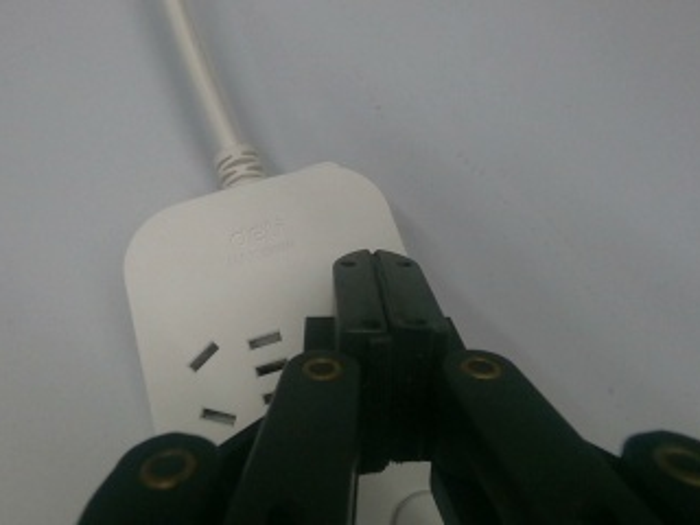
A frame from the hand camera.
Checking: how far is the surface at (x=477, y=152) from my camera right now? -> 16.3 centimeters
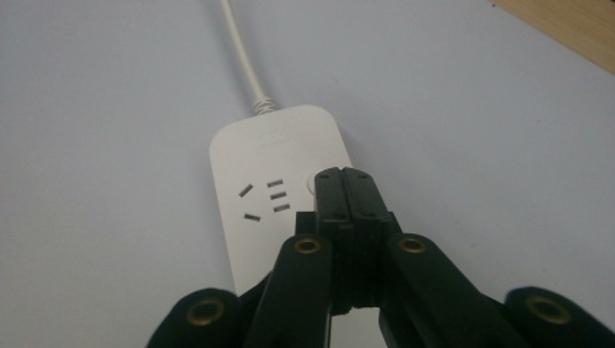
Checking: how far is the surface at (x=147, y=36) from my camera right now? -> 22.7 centimeters
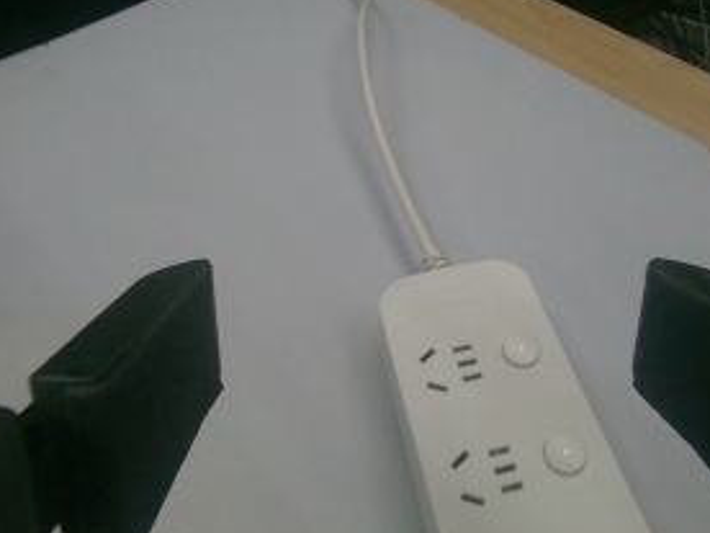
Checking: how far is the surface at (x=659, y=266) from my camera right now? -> 9.2 centimeters
